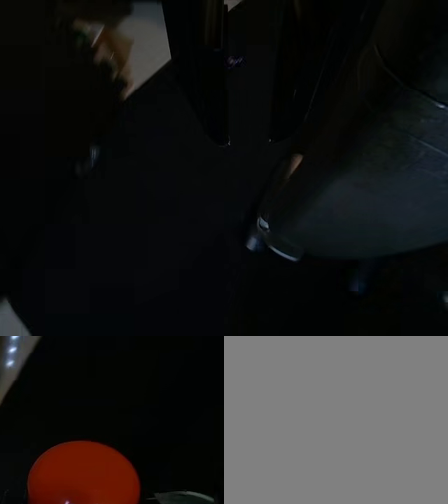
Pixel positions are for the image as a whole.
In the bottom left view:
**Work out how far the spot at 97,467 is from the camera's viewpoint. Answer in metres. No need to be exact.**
0.08 metres.

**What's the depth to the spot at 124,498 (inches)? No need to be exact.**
3 inches.

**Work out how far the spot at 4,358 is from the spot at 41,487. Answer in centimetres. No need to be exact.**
54 centimetres.

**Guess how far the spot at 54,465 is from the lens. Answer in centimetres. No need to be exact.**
8 centimetres.

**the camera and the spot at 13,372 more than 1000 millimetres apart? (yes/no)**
No.

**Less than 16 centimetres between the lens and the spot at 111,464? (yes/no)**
Yes.

